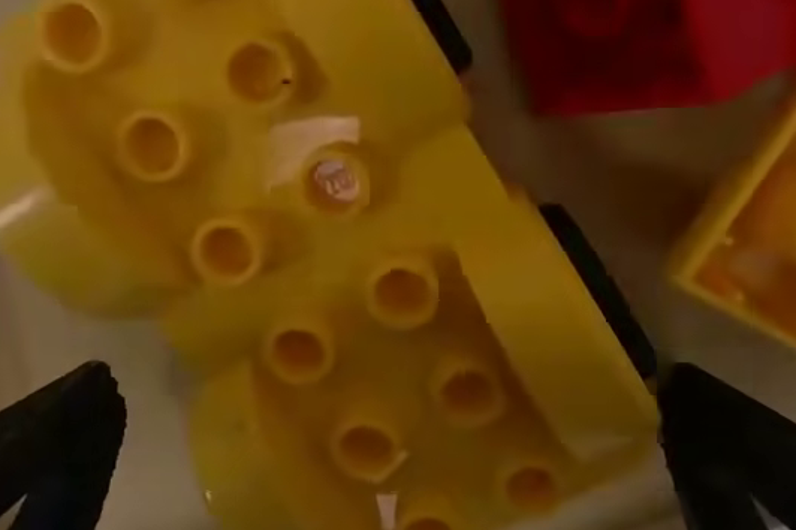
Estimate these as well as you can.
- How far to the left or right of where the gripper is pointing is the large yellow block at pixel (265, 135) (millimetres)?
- Left: 14 mm
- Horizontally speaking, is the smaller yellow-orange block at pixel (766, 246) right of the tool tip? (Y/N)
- Y
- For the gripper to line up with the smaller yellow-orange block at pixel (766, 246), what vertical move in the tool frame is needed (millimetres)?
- Up: 32 mm
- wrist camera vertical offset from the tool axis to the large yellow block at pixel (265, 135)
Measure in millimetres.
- Up: 48 mm
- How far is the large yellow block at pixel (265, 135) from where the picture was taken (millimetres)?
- 69 mm
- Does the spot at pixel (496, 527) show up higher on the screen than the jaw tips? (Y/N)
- N
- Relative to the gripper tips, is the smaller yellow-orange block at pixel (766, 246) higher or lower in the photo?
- Higher
